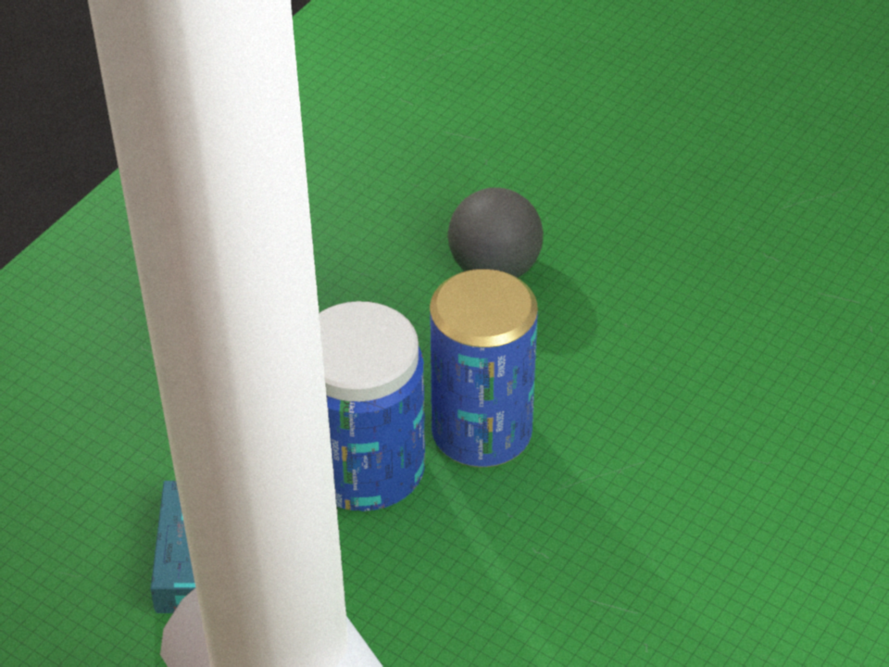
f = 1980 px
Input: Need the closer of the surface at 634,149 and the jar near 373,404 to the camera.
Output: Pretty sure it's the jar near 373,404.
Input: Report the depth value at the ball near 495,232.
Output: Close to 134.7 cm.
Input: How much distance separates the camera from the can near 482,367?
Output: Somewhere near 120.6 cm.
Input: Which sits closer to the camera, the surface at 340,412 or the surface at 174,169, in this frame?
Output: That's the surface at 174,169.
Input: So how far away from us is the surface at 281,433 in this picture?
Output: 79.8 cm, roughly.
Input: Compute the depth of the surface at 46,568 in camera coordinates.
Output: Maybe 122.6 cm.
Input: The ball near 495,232 from the surface at 174,169, distance?
Output: Roughly 67.2 cm.
Input: What is the depth value of the surface at 335,420?
Output: Depth: 118.9 cm.
